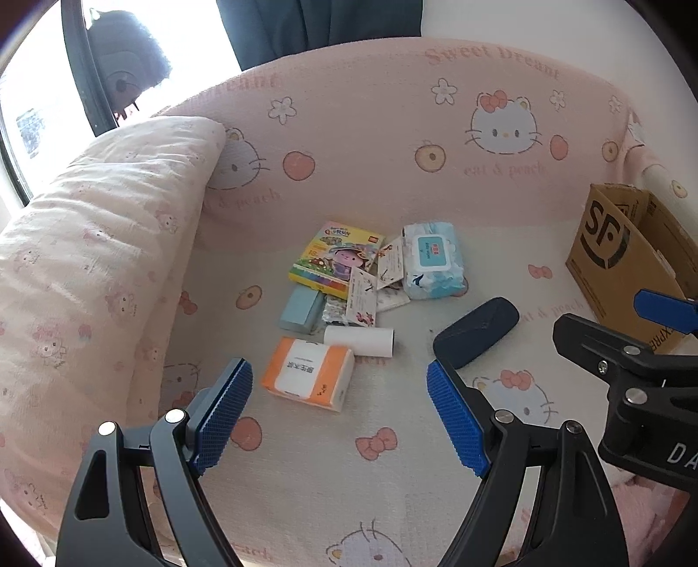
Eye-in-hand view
Am I right that the spot at [542, 200] is closer to the camera than the spot at [326, 417], or not?
=> No
distance from camera to the spot at [315, 136], in inches? Number only.
=> 18.4
Can you tell how far the spot at [154, 349] is from the camera, in inches? Number only.
=> 11.4
What's the straight distance from the spot at [542, 200] over to the spot at [154, 349], in inches? Number only.
=> 32.4
